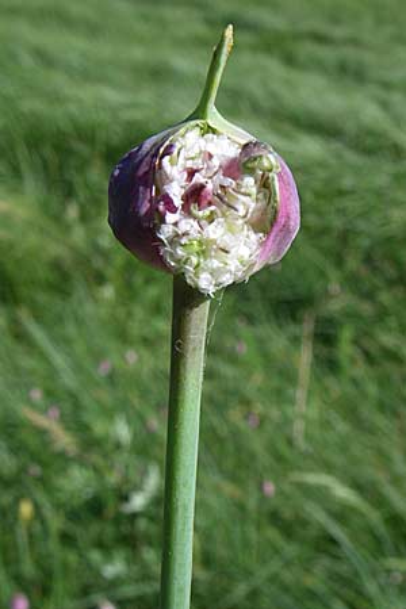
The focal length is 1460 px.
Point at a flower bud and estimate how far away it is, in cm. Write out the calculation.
Location: (206, 196)
Edge pixels: (225, 286), (228, 29)
Apparent size = √((228 - 225)² + (286 - 29)²) = 257 px
Actual size ≈ 4.1 cm
Depth = focal length · actual size / apparent size = 1460 · 4.1 / 257 = 23.3 cm
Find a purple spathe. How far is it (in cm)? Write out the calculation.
Location: (137, 200)
Edge pixels: (137, 146), (137, 256)
Apparent size = 256 - 146 = 110 px
Actual size ≈ 1.8 cm
Depth = focal length · actual size / apparent size = 1460 · 1.8 / 110 = 23.9 cm
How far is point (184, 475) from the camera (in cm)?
24.0
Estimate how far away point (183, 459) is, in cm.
23.9
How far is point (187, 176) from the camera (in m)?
0.232
